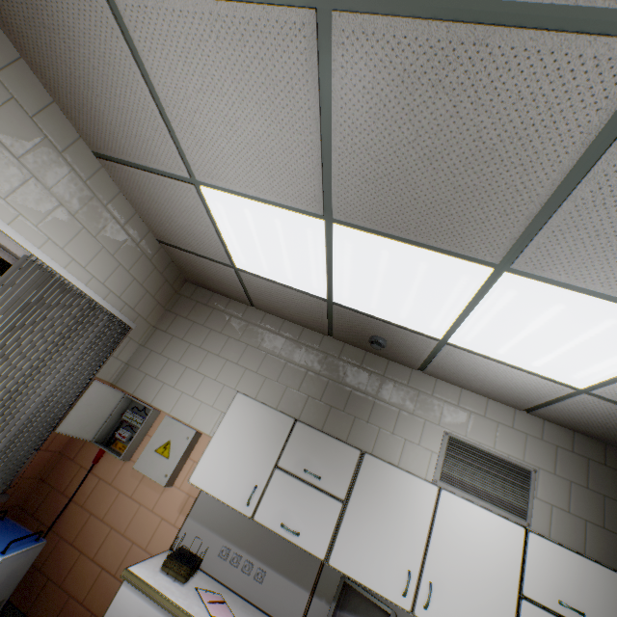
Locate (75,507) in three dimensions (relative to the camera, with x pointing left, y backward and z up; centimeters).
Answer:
(214, -283, -183)

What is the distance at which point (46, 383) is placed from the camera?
2604 millimetres

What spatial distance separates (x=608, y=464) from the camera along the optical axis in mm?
2705

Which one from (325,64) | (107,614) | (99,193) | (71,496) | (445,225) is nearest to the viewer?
(325,64)

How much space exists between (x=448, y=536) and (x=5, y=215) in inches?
148

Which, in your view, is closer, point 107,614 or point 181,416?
point 107,614

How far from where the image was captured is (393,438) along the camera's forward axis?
2926 millimetres

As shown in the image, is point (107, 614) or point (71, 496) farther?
point (71, 496)

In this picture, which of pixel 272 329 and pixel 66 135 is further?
pixel 272 329

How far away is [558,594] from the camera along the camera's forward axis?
202 cm

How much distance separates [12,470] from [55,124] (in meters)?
2.74

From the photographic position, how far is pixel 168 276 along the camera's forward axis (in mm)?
3643

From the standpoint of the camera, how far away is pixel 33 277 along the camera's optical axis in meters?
2.27

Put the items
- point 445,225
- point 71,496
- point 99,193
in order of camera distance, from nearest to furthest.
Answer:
point 445,225 < point 99,193 < point 71,496

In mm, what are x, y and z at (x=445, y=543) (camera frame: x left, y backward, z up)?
(-972, -2184, -1662)

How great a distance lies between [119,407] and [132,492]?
2.62 ft

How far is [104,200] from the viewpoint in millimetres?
2635

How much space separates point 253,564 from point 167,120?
329cm

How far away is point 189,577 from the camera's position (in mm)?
2301

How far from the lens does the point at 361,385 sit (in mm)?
3188

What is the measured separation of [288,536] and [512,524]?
161cm

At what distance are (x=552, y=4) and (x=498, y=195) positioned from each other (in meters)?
0.61

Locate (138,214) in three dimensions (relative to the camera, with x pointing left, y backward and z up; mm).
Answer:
(1628, -2951, 899)
